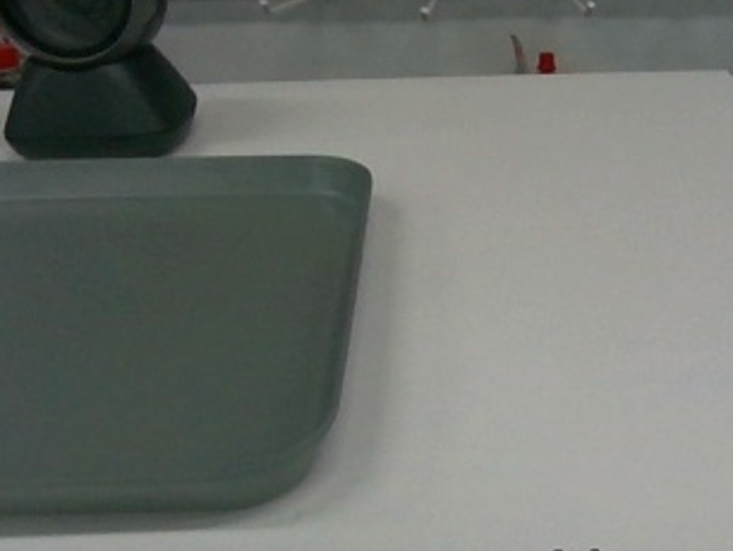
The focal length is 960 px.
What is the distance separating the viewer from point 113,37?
0.543 m

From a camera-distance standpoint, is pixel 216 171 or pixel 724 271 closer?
pixel 724 271

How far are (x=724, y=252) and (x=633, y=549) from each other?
20.6 centimetres

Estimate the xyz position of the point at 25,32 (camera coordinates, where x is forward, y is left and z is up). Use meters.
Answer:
(0.547, 0.180, 0.128)

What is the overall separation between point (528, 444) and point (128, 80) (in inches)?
13.84

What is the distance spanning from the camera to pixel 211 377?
34.1cm

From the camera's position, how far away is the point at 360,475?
11.24 inches

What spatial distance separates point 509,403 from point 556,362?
0.032 meters

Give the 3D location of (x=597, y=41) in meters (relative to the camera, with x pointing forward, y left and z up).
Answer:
(1.120, -0.270, 0.273)

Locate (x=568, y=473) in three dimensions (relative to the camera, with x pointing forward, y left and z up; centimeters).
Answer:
(27.9, -6.0, -5.9)

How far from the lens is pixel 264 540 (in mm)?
263

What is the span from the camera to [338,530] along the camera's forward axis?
26.3cm

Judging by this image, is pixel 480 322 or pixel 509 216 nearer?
pixel 480 322

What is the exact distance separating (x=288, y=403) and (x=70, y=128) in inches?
11.43

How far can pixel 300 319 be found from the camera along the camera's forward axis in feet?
1.227

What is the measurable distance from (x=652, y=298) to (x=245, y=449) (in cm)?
17.7

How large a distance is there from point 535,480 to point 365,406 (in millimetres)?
69

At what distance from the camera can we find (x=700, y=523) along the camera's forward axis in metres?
0.254

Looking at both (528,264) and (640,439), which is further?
(528,264)

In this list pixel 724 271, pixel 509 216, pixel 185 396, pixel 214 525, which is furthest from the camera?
pixel 509 216

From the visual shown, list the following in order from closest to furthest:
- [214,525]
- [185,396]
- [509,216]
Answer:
[214,525], [185,396], [509,216]

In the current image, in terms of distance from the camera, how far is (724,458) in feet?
0.918

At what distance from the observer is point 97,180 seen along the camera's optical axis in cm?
49.8
